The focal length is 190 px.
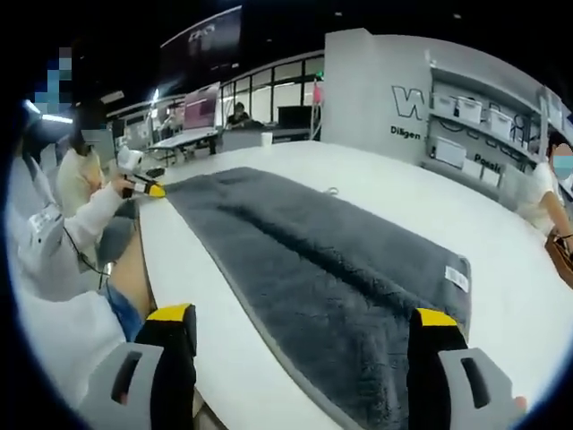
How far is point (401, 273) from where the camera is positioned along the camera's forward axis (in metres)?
0.226

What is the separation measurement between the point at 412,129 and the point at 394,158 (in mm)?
531

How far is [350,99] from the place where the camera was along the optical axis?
2.380m

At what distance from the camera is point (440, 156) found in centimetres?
163.8

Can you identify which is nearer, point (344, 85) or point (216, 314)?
point (216, 314)

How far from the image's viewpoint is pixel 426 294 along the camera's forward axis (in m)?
0.192

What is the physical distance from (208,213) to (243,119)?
3.186m

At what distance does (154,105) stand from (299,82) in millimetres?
4787

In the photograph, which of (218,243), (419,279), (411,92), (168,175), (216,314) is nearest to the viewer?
(216,314)

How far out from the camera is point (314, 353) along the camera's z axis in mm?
147

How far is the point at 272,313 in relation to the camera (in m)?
0.184

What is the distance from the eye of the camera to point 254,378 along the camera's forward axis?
0.402ft

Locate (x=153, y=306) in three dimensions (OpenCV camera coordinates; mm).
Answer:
(-184, 109, 174)

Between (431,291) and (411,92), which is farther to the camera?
(411,92)

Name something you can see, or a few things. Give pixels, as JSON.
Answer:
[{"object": "small white label", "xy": [457, 277]}]

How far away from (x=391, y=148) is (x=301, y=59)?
9.513ft

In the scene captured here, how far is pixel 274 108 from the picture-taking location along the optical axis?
13.738ft

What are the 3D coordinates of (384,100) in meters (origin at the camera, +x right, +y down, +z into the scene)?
(1.269, -1.755, 2.106)
